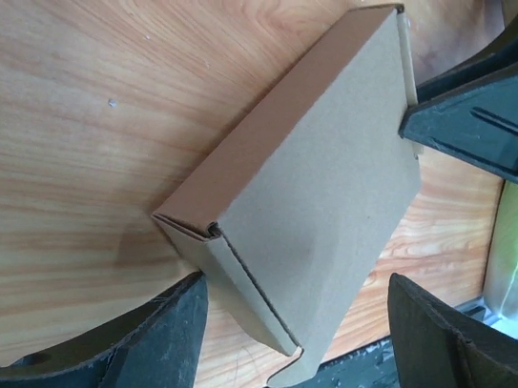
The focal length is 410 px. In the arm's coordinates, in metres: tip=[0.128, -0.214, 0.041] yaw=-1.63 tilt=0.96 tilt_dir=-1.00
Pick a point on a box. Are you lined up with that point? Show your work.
Box: pixel (282, 214)
Where the gripper would land, going straight down: (288, 277)
Offset right in the picture ≈ -0.001 m
Offset up in the picture ≈ 0.025 m
Picture right, in the arm's axes = (cos(yaw), sin(yaw)) = (cos(-1.63), sin(-1.63)) = (-0.059, -0.998)
Picture up, in the arm's axes = (-sin(yaw), cos(yaw)) = (0.998, -0.059)
Move = offset right × picture right + offset up × picture up = -0.001 × (-0.059, -0.998) + 0.025 × (0.998, -0.059) = (0.025, 0.000) m
New position = tip + move = (0.128, -0.214) + (0.025, 0.000) = (0.153, -0.214) m
Length of the move = √(0.025² + 0.000²) = 0.025 m
Lined up (within 0.02 m)? 0.025 ≥ 0.02, so no
